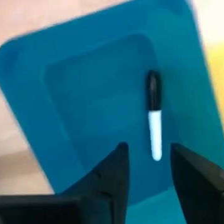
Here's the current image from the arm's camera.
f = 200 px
- Determine how far the end effector tips are from the black-capped white marker located at (x=153, y=116). A rough figure will do.
- Looks like 4 in.
